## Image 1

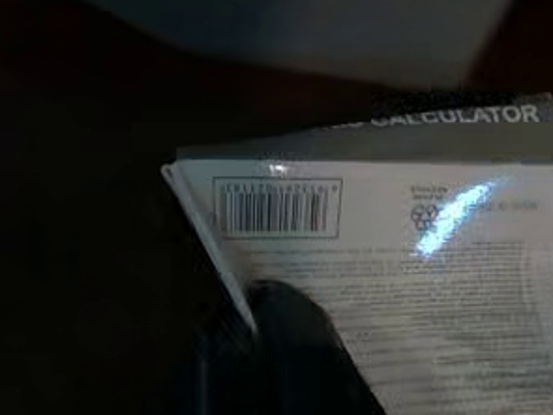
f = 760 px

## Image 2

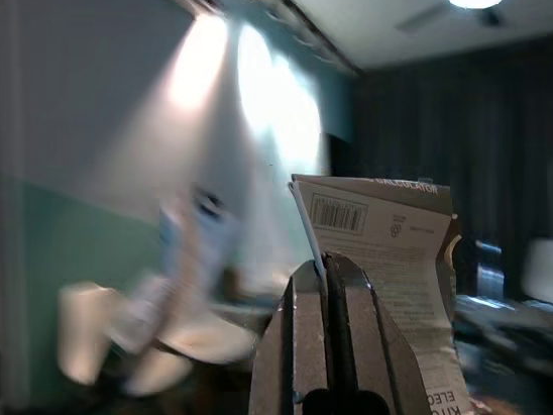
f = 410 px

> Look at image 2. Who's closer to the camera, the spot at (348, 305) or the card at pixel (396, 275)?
the spot at (348, 305)
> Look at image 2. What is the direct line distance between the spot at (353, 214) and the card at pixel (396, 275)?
30 mm
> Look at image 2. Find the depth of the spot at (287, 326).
79 mm
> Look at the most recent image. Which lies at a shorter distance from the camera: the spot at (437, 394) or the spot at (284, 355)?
the spot at (284, 355)
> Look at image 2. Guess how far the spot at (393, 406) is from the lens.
64 mm
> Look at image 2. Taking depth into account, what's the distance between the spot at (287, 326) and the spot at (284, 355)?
8 mm
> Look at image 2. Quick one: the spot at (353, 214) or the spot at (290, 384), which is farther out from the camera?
the spot at (353, 214)
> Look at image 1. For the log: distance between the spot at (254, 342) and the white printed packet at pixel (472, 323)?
39 mm
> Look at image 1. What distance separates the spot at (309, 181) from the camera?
123 mm
